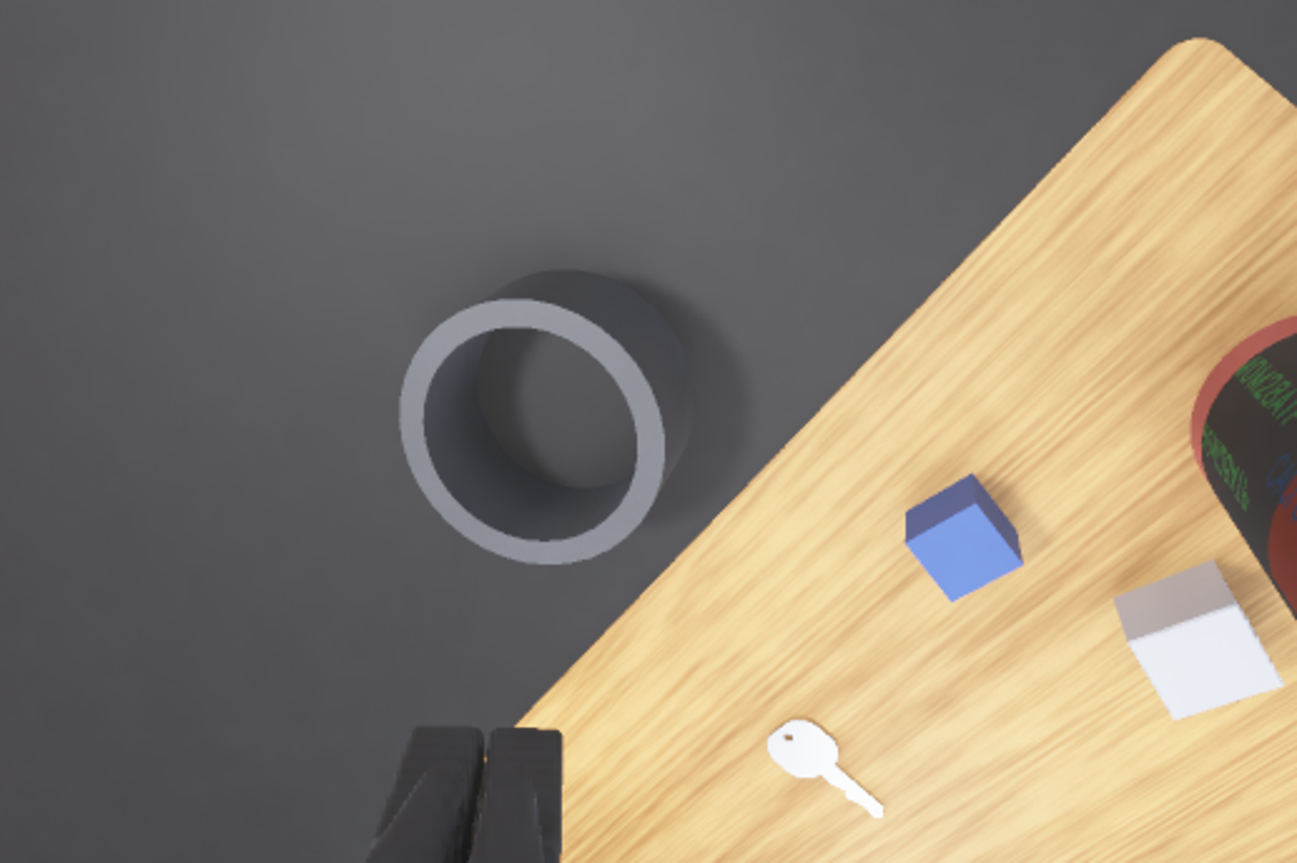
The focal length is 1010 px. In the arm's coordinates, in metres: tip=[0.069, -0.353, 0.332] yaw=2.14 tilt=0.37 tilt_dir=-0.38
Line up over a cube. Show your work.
Cube: pixel (962, 538)
Going straight down, the gripper lands at: (763, 317)
Gap right in the image ≈ 0.073 m
Gap up in the image ≈ -0.059 m
Image right, in the arm's axes = (cos(yaw), sin(yaw)) = (cos(2.14), sin(2.14)) = (-0.539, 0.842)
Image up, in the arm's axes = (-sin(yaw), cos(yaw)) = (-0.842, -0.539)
Move = gap right · image right + gap up · image up = 0.073 · (-0.539, 0.842) + (-0.059) · (-0.842, -0.539) = (0.010, 0.093) m
New position = tip + move = (0.069, -0.353) + (0.010, 0.093) = (0.079, -0.260) m
Distance to move = √(0.010² + 0.093²) = 0.094 m
Lined up before moving (within 0.02 m)? 0.094 ≥ 0.02, so no
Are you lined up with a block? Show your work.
Block: pixel (1195, 640)
Going straight down, the gripper lands at: (763, 317)
Gap right in the image ≈ 0.144 m
Gap up in the image ≈ -0.080 m
Image right, in the arm's axes = (cos(yaw), sin(yaw)) = (cos(2.14), sin(2.14)) = (-0.539, 0.842)
Image up, in the arm's axes = (-sin(yaw), cos(yaw)) = (-0.842, -0.539)
Move = gap right · image right + gap up · image up = 0.144 · (-0.539, 0.842) + (-0.080) · (-0.842, -0.539) = (-0.010, 0.164) m
New position = tip + move = (0.069, -0.353) + (-0.010, 0.164) = (0.059, -0.189) m
Distance to move = √((-0.010)² + 0.164²) = 0.164 m
Lined up (within 0.02 m)? 0.164 ≥ 0.02, so no
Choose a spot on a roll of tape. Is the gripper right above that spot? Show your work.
Roll of tape: pixel (490, 472)
Going straight down, the gripper lands at: (763, 317)
Gap right in the image ≈ -0.094 m
Gap up in the image ≈ -0.064 m
Image right, in the arm's axes = (cos(yaw), sin(yaw)) = (cos(2.14), sin(2.14)) = (-0.539, 0.842)
Image up, in the arm's axes = (-sin(yaw), cos(yaw)) = (-0.842, -0.539)
Move = gap right · image right + gap up · image up = -0.094 · (-0.539, 0.842) + (-0.064) · (-0.842, -0.539) = (0.105, -0.045) m
New position = tip + move = (0.069, -0.353) + (0.105, -0.045) = (0.174, -0.398) m
Distance to move = √(0.105² + (-0.045)²) = 0.114 m
Lined up (within 0.02 m)? 0.114 ≥ 0.02, so no
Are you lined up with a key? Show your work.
Key: pixel (816, 758)
Going straight down, the gripper lands at: (763, 317)
Gap right in the image ≈ 0.037 m
Gap up in the image ≈ -0.174 m
Image right, in the arm's axes = (cos(yaw), sin(yaw)) = (cos(2.14), sin(2.14)) = (-0.539, 0.842)
Image up, in the arm's axes = (-sin(yaw), cos(yaw)) = (-0.842, -0.539)
Move = gap right · image right + gap up · image up = 0.037 · (-0.539, 0.842) + (-0.174) · (-0.842, -0.539) = (0.127, 0.125) m
New position = tip + move = (0.069, -0.353) + (0.127, 0.125) = (0.196, -0.228) m
Distance to move = √(0.127² + 0.125²) = 0.178 m
Lined up (within 0.02 m)? 0.178 ≥ 0.02, so no
